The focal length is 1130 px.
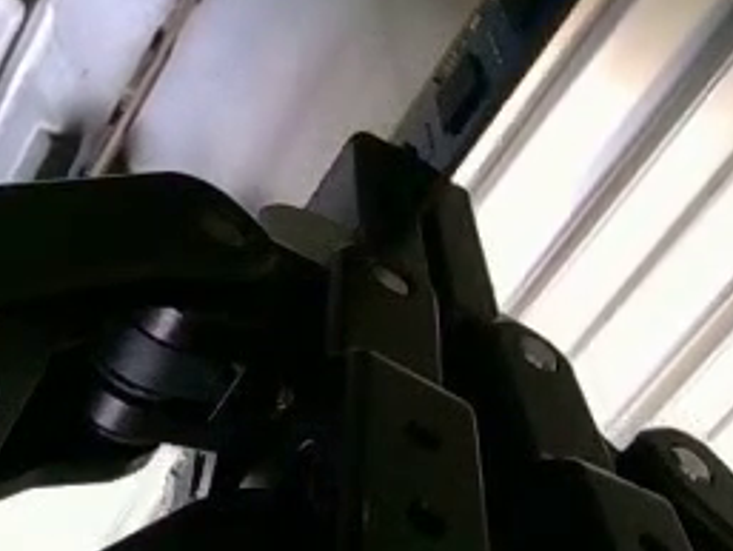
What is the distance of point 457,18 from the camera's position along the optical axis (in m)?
0.194

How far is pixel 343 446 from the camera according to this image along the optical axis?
0.085 meters

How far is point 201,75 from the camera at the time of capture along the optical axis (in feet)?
0.647

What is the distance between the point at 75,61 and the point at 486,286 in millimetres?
96

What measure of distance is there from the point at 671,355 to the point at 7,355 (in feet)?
0.568

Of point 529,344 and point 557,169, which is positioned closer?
point 529,344

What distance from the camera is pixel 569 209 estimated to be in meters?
0.219

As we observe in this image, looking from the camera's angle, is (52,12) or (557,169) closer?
(52,12)

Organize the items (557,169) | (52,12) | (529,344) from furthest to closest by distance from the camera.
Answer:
(557,169) → (52,12) → (529,344)

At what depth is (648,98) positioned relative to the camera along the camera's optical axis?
20.7 cm

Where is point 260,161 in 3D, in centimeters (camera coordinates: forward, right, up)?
(20.6, -1.9, 2.1)

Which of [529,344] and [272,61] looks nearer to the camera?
[529,344]

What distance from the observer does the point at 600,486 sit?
0.320 ft

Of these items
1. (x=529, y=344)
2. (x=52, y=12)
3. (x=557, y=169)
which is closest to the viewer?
(x=529, y=344)

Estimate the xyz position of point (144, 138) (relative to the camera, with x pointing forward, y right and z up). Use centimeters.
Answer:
(20.3, -4.0, 2.5)

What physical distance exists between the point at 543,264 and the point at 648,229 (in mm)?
21

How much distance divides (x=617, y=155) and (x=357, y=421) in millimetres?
138

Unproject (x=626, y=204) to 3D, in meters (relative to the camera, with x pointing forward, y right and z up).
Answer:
(0.218, 0.050, 0.014)

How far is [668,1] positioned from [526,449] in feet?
0.387

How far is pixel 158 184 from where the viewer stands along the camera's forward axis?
111mm

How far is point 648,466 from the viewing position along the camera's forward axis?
11.6cm

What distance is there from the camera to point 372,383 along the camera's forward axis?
0.306 ft

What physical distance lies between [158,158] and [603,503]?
0.429 ft
